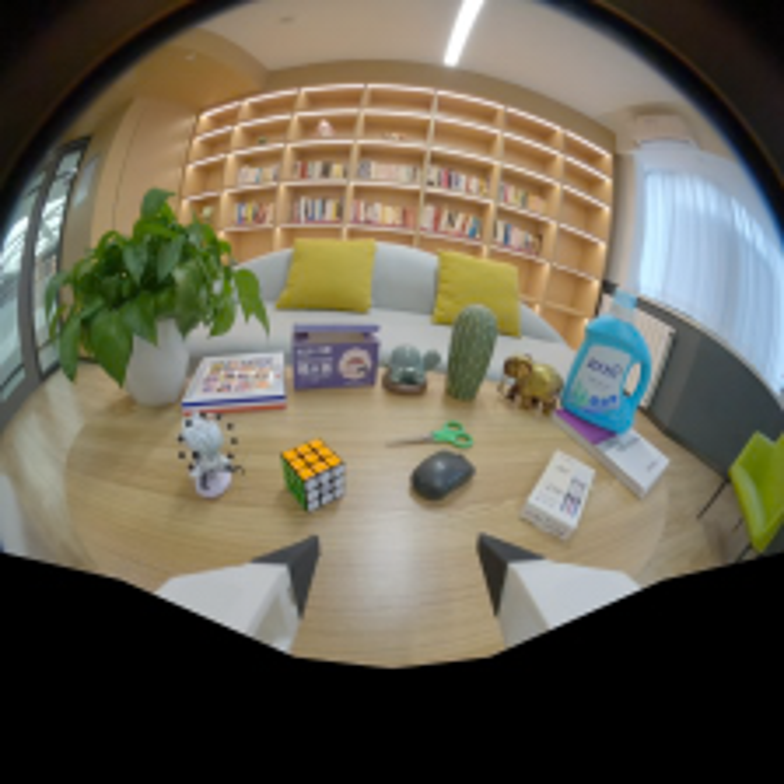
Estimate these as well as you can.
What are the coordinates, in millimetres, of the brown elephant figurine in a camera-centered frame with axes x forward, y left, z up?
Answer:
[552, -276, 14]
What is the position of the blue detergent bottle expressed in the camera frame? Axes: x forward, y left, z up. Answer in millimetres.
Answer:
[457, -406, 85]
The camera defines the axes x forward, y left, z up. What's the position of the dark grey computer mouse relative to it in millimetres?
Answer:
[357, -57, -96]
